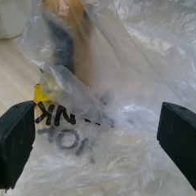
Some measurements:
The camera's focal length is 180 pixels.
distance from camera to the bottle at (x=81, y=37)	18.8 cm
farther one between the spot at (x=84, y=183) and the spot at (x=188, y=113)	the spot at (x=84, y=183)
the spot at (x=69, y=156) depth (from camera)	18.6 cm
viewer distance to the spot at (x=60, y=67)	20.2 cm
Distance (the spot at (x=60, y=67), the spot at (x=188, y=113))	14.9 cm
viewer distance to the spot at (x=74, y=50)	19.8 cm
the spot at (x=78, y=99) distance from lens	19.8 cm
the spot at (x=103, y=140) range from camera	20.1 cm
